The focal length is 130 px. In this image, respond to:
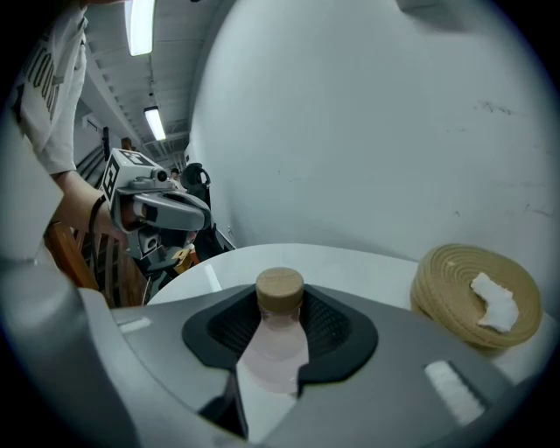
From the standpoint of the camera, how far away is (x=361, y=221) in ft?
1.012

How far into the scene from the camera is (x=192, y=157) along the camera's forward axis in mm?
2452

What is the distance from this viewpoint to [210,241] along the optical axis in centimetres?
90.6

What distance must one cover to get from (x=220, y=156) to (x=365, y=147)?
1066mm

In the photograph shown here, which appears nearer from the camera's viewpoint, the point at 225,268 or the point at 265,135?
the point at 225,268

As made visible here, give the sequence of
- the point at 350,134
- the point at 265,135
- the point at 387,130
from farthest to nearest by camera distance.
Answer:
1. the point at 265,135
2. the point at 350,134
3. the point at 387,130

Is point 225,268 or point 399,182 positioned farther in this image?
point 225,268

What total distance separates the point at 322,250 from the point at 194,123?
95.15 inches

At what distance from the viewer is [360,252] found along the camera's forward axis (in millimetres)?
305

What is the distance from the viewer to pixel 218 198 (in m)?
1.528

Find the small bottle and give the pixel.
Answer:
[273, 346]

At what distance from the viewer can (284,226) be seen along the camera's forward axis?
59.6cm

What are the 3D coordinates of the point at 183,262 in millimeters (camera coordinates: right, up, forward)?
(-724, -305, 831)

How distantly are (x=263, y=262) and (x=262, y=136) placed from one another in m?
0.480

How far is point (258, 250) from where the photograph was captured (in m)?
0.412

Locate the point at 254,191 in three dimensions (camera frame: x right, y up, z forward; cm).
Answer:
(-14.7, 16.3, 70.8)

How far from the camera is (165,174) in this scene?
176mm

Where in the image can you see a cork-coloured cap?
(281, 286)

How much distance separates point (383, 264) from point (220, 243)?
3.435 ft
